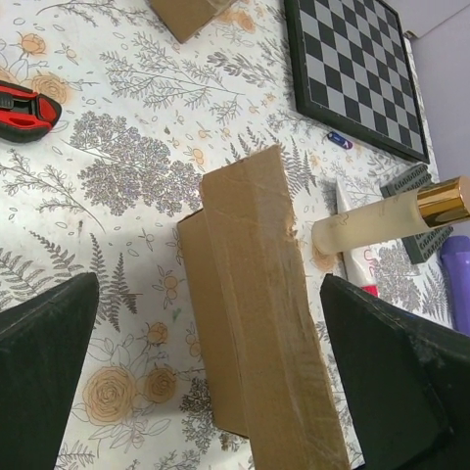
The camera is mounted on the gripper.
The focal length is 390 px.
Prompt: How far is the gold cap from my fingertips? [inches]
Response: approximately 11.0 in

Prompt: my fingertips and the taped box at (272, 399): how far apart? [inches]
Response: approximately 3.1 in

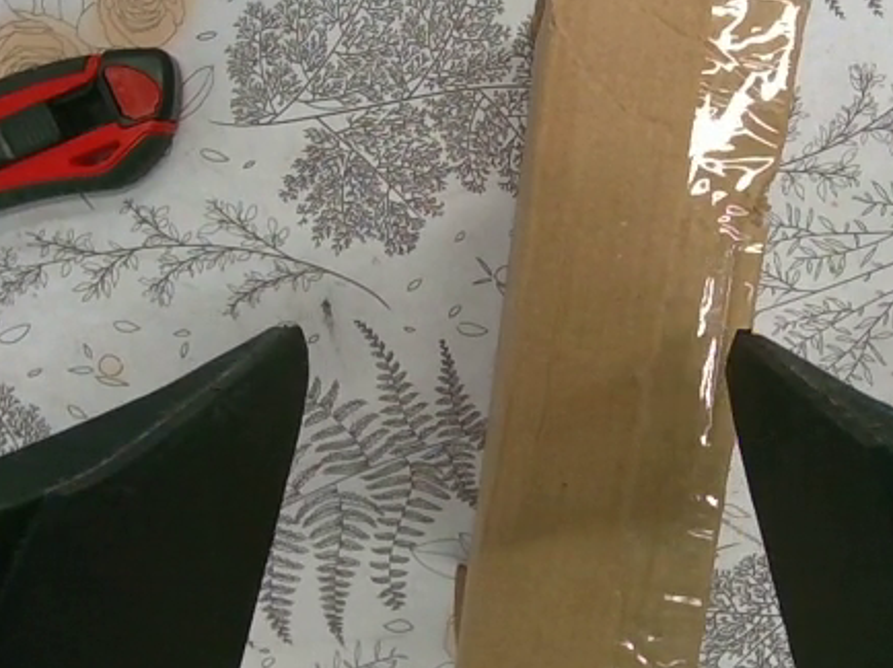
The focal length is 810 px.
Prompt: How far is the taped box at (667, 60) from my fingertips? [inches]
Response: approximately 2.6 in

